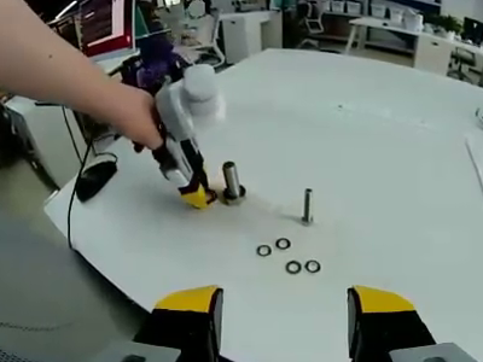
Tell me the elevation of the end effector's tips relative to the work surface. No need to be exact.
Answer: The tool tip's height over the work surface is 6 in.
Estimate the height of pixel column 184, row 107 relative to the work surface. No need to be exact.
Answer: Measured up from the work surface, pixel column 184, row 107 is at 7 in.
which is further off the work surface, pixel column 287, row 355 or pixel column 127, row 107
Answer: Of pixel column 287, row 355 and pixel column 127, row 107, pixel column 127, row 107 is higher.
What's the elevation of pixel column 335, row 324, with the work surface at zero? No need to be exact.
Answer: Relative to the work surface, the height of pixel column 335, row 324 is 0 in.
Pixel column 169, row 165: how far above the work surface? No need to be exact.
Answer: Relative to the work surface, the height of pixel column 169, row 165 is 4 in.
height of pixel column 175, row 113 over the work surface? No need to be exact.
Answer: Pixel column 175, row 113 is 7 in above the work surface.
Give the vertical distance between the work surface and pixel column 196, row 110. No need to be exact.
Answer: Pixel column 196, row 110 is 7 in above the work surface.
